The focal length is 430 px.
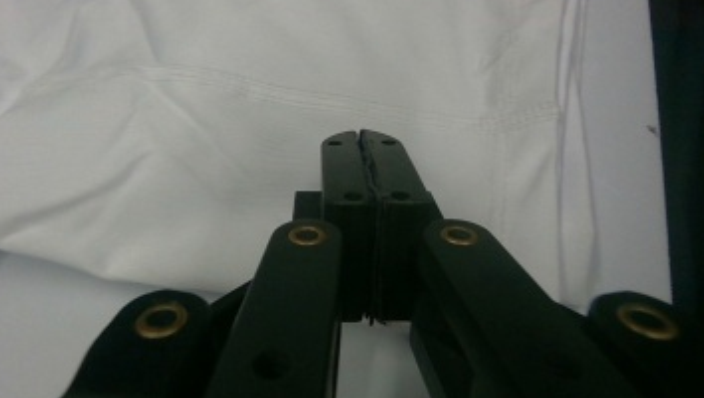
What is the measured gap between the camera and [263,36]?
0.141 meters

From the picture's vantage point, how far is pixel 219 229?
118mm

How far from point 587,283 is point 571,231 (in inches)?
0.50

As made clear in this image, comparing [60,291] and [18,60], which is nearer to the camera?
[60,291]

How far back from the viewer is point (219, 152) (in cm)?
12.6

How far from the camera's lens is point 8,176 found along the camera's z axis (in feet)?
0.364

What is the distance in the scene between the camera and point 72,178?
0.113 metres

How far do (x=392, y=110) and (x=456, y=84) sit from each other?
21mm

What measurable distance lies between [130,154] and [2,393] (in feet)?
0.223

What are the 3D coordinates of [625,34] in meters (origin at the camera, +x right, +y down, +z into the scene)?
(0.084, -0.050, 0.135)

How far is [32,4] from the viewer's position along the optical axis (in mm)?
160

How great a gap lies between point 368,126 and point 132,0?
0.106 m

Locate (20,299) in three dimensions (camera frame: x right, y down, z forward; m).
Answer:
(-0.091, 0.028, 0.113)

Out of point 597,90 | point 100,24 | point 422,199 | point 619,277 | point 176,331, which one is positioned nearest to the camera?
point 176,331

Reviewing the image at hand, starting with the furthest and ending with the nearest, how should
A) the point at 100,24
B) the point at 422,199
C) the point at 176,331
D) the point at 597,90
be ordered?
the point at 100,24
the point at 597,90
the point at 422,199
the point at 176,331

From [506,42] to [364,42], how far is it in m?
0.044

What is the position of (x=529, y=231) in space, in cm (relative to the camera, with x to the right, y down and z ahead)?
(4.4, 0.8, 11.1)

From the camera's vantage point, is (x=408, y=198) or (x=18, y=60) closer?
(x=408, y=198)

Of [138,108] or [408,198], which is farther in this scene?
[138,108]

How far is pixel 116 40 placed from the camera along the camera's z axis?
0.474ft

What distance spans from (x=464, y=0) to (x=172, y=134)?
0.104 metres

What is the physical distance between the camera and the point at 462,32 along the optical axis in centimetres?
13.8

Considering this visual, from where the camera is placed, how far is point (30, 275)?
11.6 centimetres
